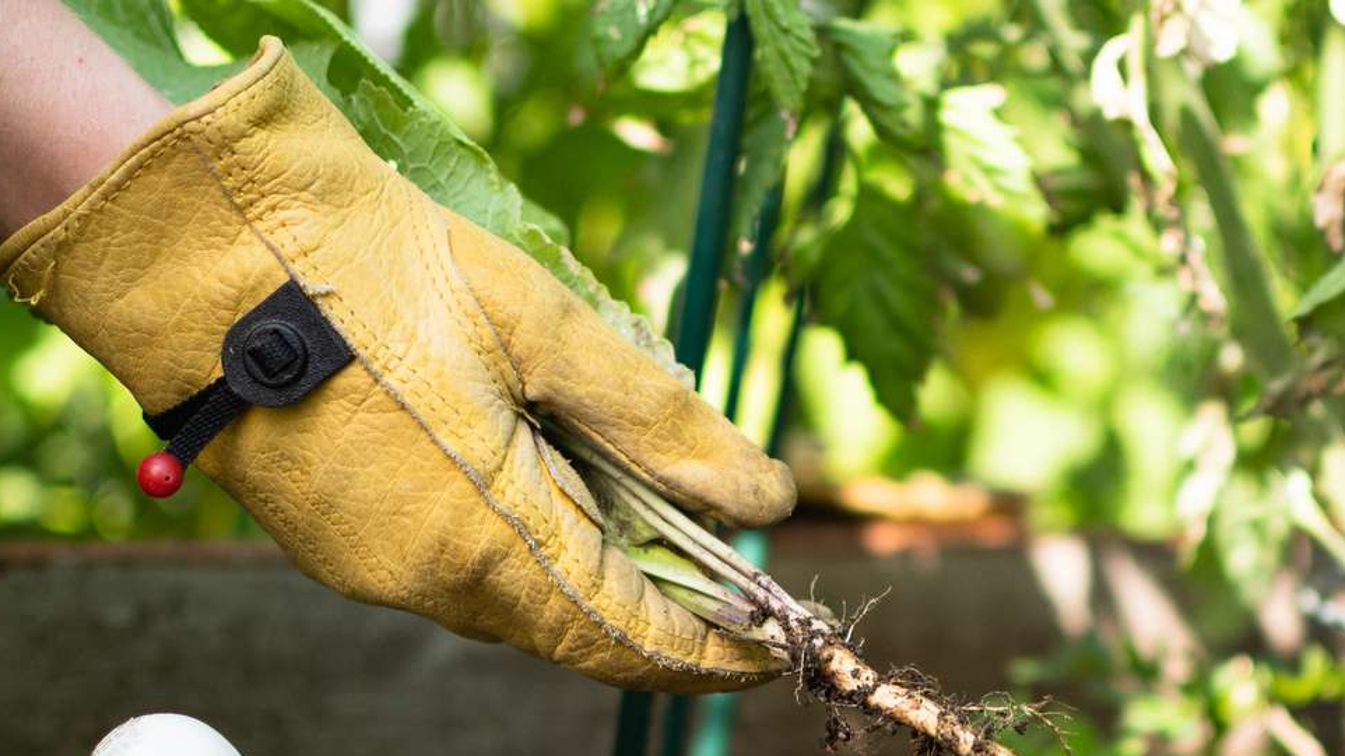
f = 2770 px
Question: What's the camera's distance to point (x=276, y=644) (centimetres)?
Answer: 103.5 cm

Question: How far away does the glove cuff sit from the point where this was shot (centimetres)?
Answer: 70.1 cm

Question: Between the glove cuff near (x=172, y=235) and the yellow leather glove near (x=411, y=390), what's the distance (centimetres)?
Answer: 7.2 cm

